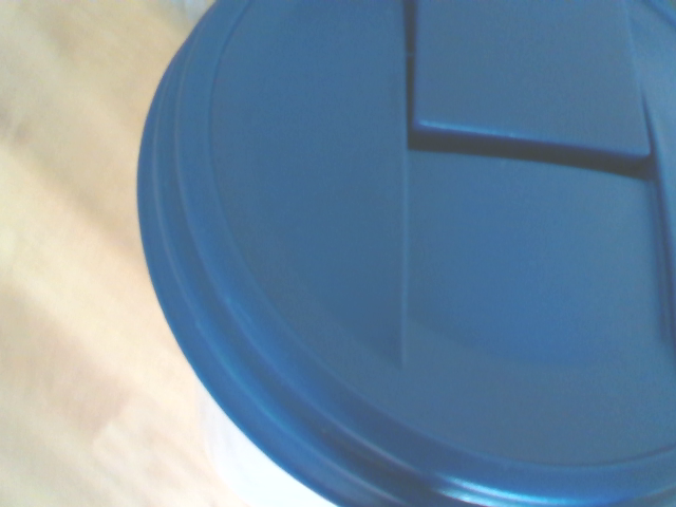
Along the viewing direction, how far away is the spot at (41, 43)? Tell me briefly.
Answer:
The spot at (41, 43) sits about 14 inches away.
Along the viewing direction, how far away is the spot at (18, 57)? Tell me briefly.
Answer:
The spot at (18, 57) sits about 14 inches away.
Along the viewing direction, how far away is the spot at (128, 412)? Tell me briefly.
Answer:
The spot at (128, 412) sits about 16 inches away.
Along the viewing direction, how far away is the spot at (93, 251)? Tell me briefly.
Answer:
The spot at (93, 251) sits about 15 inches away.
